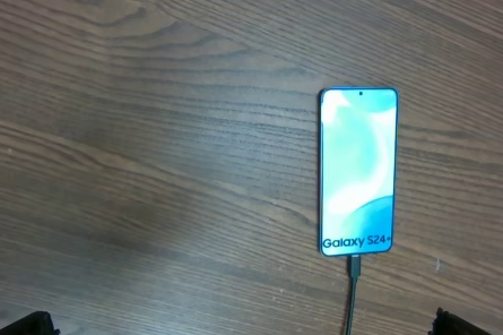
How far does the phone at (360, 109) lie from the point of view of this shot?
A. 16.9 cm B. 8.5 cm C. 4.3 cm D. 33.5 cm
D.
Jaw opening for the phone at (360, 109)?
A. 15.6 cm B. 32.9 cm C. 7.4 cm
C.
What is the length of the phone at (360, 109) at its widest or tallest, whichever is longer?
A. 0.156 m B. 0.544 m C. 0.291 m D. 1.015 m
A.
